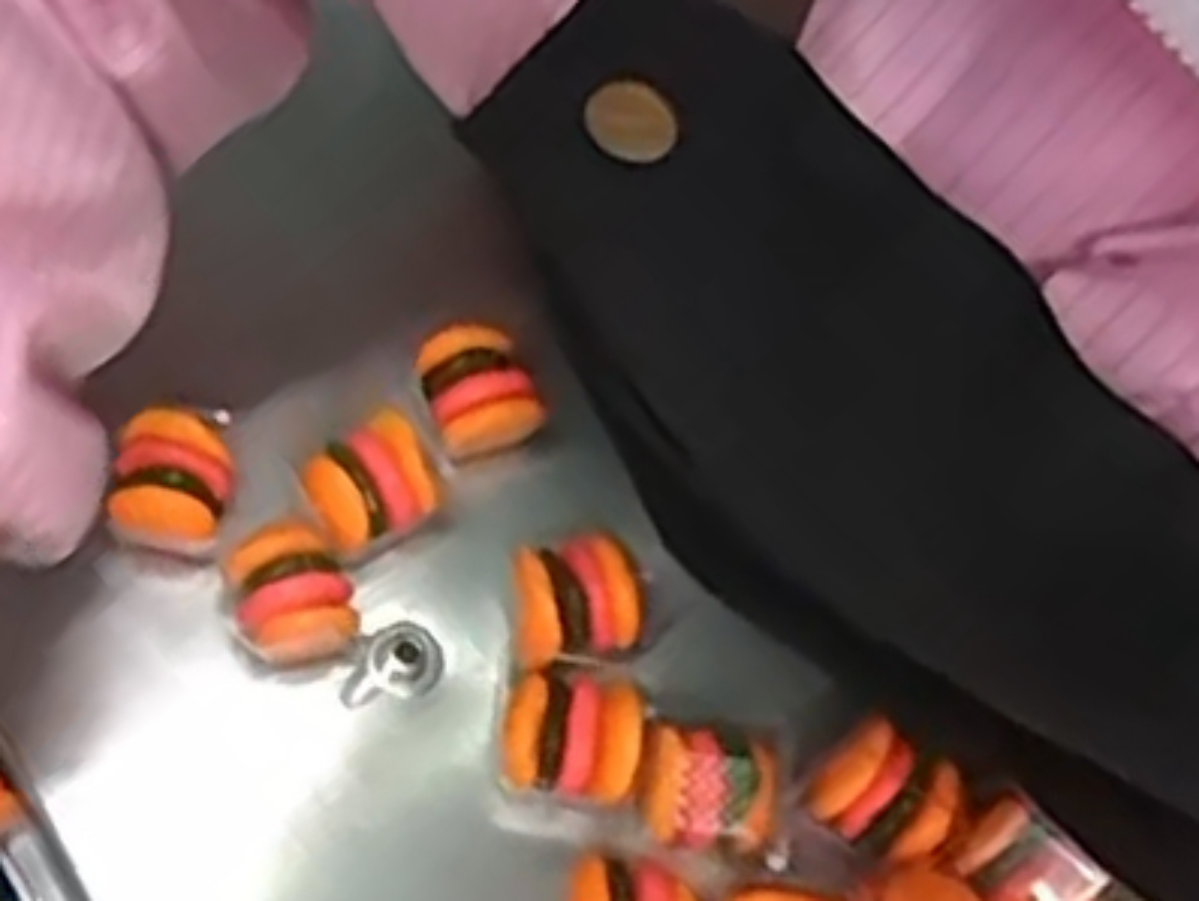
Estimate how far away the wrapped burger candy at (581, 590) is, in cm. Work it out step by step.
Edge pixels: (512, 602), (650, 602)
Physical size ≈ 3.6 cm
Size in the image = 650 − 512 = 138 px
Focal length ≈ 1730 px
Distance = focal length × physical size / size in the image = 1730 × 3.6 / 138 = 45.1 cm
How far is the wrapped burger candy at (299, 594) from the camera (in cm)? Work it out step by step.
Edge pixels: (290, 517), (290, 670)
Physical size ≈ 3.9 cm
Size in the image = 670 − 517 = 153 px
Distance = focal length × physical size / size in the image = 1730 × 3.9 / 153 = 44.1 cm
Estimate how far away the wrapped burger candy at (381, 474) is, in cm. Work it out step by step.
Edge pixels: (317, 519), (427, 448)
Physical size ≈ 3.5 cm
Size in the image = √((427 − 317)² + (519 − 448)²) = 131 px
Distance = focal length × physical size / size in the image = 1730 × 3.5 / 131 = 46.2 cm
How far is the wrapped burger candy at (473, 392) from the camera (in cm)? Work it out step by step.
Edge pixels: (453, 323), (503, 453)
Physical size ≈ 3.8 cm
Size in the image = √((503 − 453)² + (453 − 323)²) = 139 px
Distance = focal length × physical size / size in the image = 1730 × 3.8 / 139 = 47.3 cm
